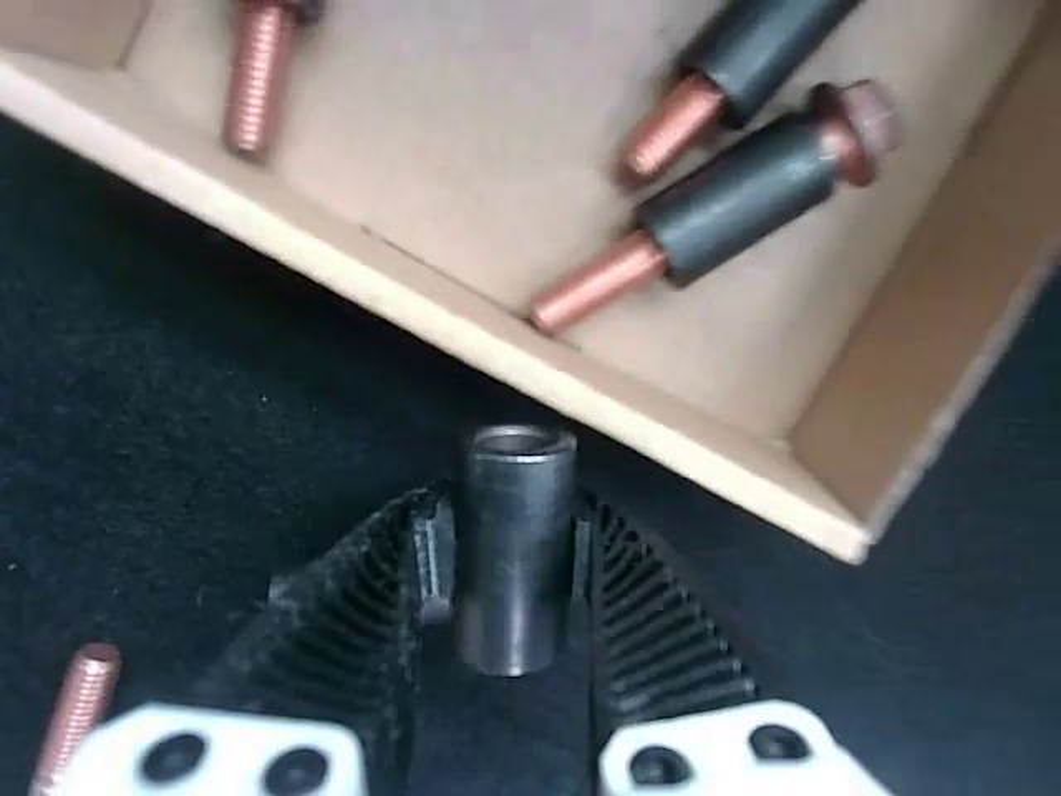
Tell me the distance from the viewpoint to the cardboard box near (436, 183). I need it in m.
0.149 m
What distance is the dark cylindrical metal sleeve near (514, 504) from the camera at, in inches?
4.6 in
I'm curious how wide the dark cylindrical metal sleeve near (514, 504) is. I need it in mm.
19 mm
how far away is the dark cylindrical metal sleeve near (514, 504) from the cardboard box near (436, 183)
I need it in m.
0.069 m
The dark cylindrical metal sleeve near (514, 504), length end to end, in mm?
40 mm
